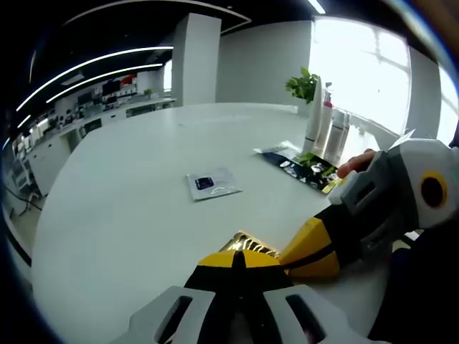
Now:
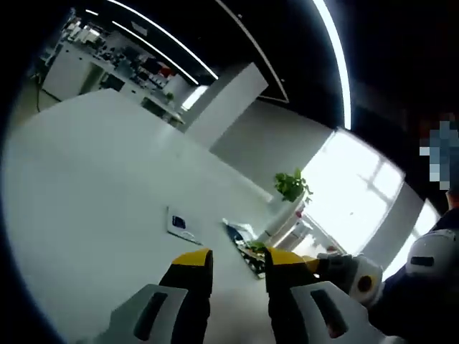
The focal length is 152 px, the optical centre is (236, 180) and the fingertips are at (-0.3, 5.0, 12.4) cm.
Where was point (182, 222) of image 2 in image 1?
[208, 180]
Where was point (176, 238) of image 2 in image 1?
[207, 201]
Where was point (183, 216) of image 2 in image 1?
[207, 174]
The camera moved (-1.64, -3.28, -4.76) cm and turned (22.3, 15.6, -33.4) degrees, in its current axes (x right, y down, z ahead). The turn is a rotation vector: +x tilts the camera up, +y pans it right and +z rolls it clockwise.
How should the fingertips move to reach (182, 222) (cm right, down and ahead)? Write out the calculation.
Match in image 1: (208, 180)
Lens distortion: too large to triangulate
Depth ≈ 23.3 cm
Right of the camera ≈ -8.9 cm
Down from the camera ≈ 6.9 cm
Offset = (right, down, depth) - fingertips = (-8.9, 6.9, 23.3) - (-0.3, 5.0, 12.4) = (-8.6, 1.9, 10.9) cm
Between the fingers? no
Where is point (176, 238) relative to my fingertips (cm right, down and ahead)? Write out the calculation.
Match in image 1: (207, 201)
Lens distortion: too large to triangulate
Depth ≈ 19.1 cm
Right of the camera ≈ -8.5 cm
Down from the camera ≈ 8.1 cm
Offset = (right, down, depth) - fingertips = (-8.5, 8.1, 19.1) - (-0.3, 5.0, 12.4) = (-8.2, 3.1, 6.7) cm
Between the fingers? no
